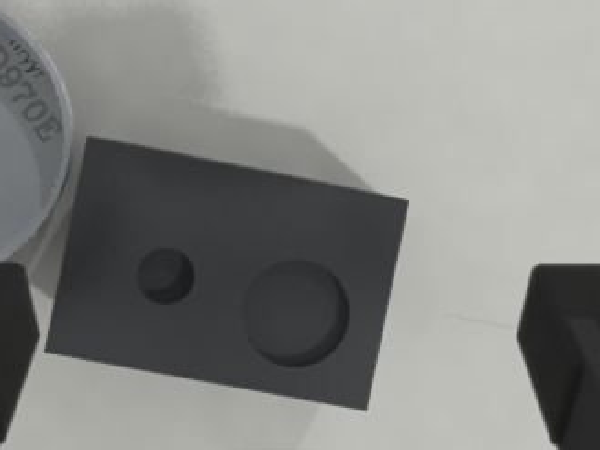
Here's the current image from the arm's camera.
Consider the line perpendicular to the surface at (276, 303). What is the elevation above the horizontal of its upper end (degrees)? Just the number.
90
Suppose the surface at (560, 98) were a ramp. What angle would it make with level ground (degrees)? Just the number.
0
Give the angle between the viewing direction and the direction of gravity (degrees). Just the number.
7
